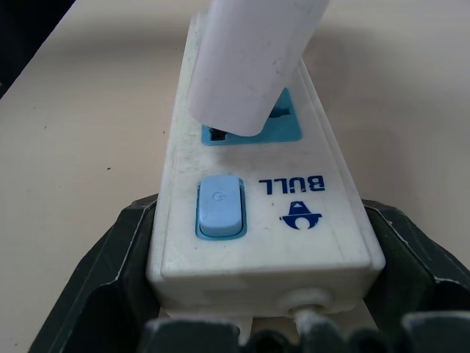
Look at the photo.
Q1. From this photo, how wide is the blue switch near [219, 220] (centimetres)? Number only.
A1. 1.1

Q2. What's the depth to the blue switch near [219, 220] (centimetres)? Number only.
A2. 6.9

